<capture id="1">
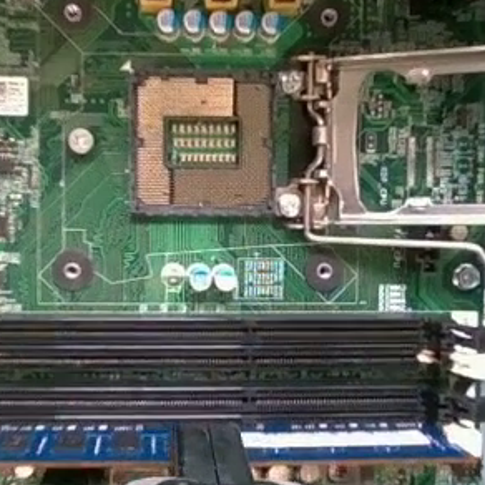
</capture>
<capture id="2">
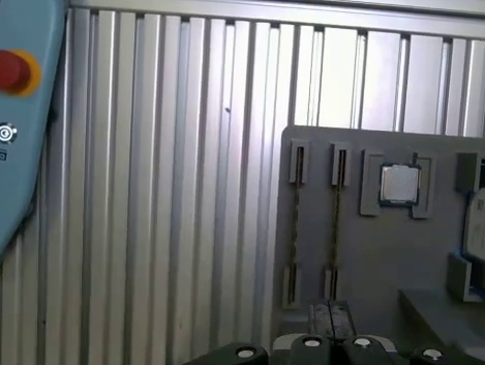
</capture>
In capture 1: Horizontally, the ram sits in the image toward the left.
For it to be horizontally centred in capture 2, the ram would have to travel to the left.
